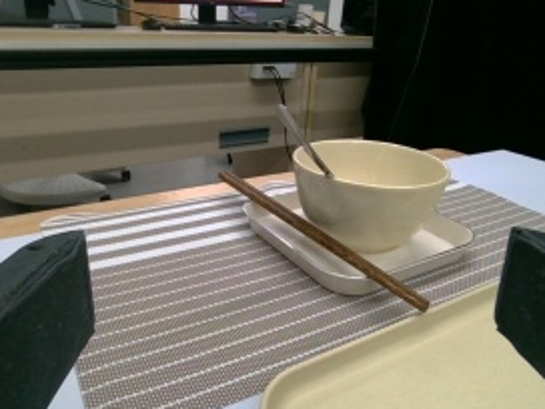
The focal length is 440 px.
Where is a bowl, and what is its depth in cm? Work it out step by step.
Location: (371, 205)
Endpoints: (299, 195), (441, 195)
Apparent size = 441 - 299 = 142 px
Real size ≈ 10.1 cm
Depth = focal length × real size / apparent size = 440 × 10.1 / 142 = 31.3 cm
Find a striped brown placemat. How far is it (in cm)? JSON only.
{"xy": [215, 315], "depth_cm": 26.7}
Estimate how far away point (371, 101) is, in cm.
151.7
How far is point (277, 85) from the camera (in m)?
1.57
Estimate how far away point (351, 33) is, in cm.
171.4
